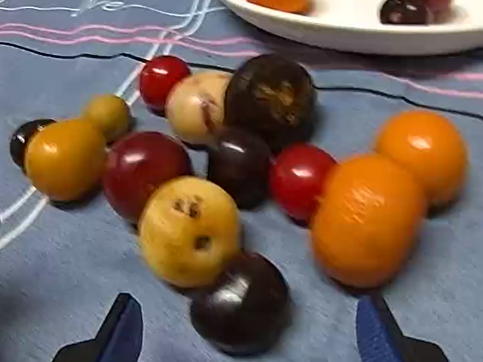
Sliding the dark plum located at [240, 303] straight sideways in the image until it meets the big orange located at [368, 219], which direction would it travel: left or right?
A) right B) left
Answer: A
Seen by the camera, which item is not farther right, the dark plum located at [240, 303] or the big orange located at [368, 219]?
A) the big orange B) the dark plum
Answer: B
